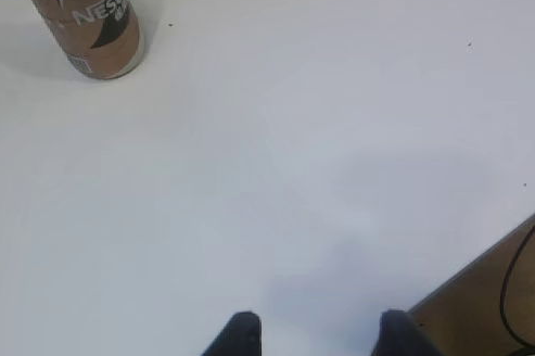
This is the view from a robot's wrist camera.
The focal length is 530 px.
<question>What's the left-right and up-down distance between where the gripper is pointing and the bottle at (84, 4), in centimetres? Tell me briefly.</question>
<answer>14.7 cm left and 7.1 cm up.</answer>
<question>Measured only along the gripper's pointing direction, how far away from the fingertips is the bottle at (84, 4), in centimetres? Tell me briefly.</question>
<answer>Approx. 26.3 cm.</answer>
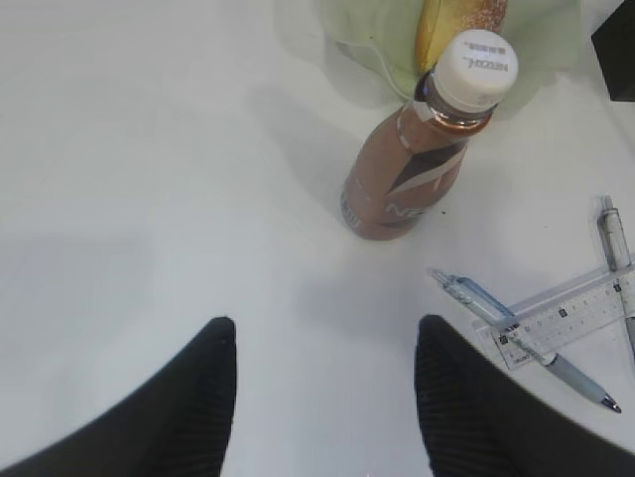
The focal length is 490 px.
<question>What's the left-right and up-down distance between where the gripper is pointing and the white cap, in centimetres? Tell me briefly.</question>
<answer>6.2 cm right and 6.0 cm up.</answer>
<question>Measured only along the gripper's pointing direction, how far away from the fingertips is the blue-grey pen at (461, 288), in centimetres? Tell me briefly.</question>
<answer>Approx. 19.6 cm.</answer>
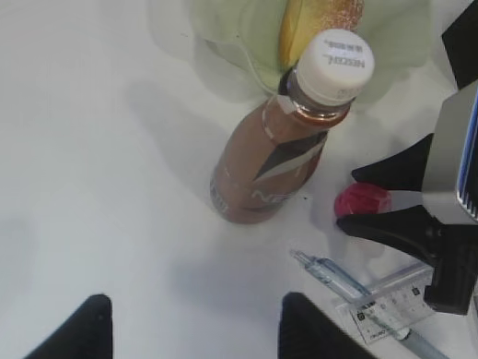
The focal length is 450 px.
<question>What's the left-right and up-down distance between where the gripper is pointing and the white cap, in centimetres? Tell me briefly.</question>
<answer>6.2 cm right and 5.9 cm up.</answer>
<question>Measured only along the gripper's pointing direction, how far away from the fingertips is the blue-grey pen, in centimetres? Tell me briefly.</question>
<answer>Approx. 19.6 cm.</answer>
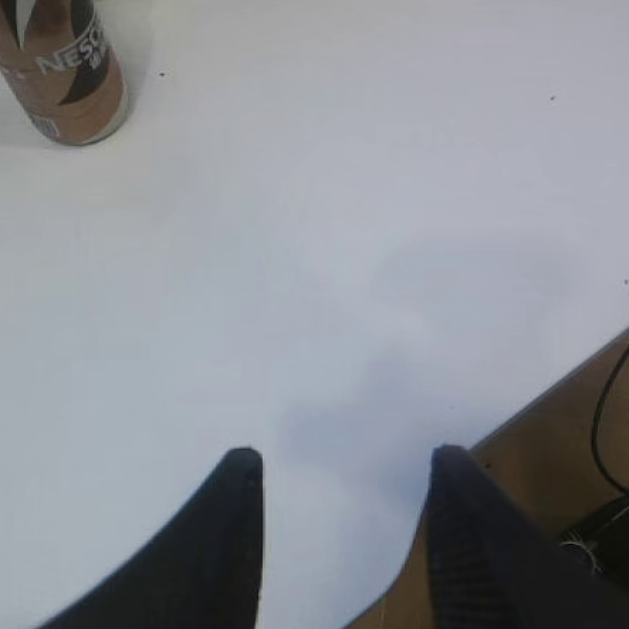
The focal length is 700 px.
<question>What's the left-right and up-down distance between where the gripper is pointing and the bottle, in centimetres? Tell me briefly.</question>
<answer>14.3 cm left and 7.3 cm up.</answer>
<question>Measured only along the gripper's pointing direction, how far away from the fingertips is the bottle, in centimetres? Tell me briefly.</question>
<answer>Approx. 26.4 cm.</answer>
